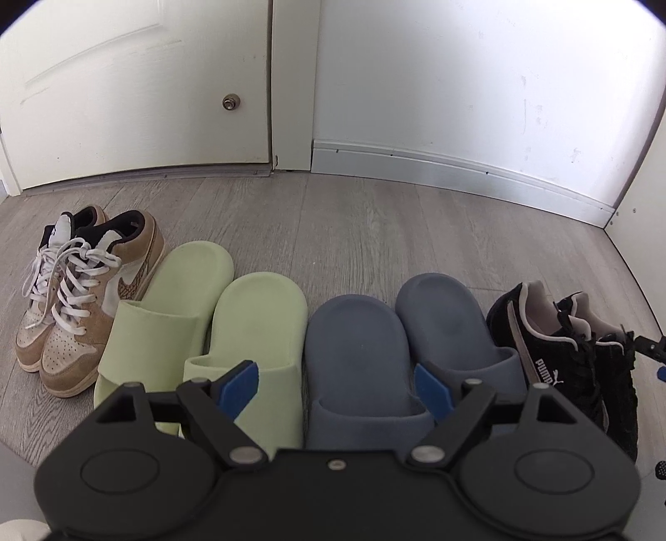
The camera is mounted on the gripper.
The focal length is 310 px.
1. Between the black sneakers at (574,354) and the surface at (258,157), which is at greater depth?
The surface at (258,157).
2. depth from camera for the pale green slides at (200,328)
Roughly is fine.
Roughly 288 mm.
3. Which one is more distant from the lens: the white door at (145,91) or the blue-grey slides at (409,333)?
The white door.
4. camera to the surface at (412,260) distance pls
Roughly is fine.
Roughly 415 mm.
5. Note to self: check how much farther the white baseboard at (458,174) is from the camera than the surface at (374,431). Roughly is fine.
Roughly 323 mm.
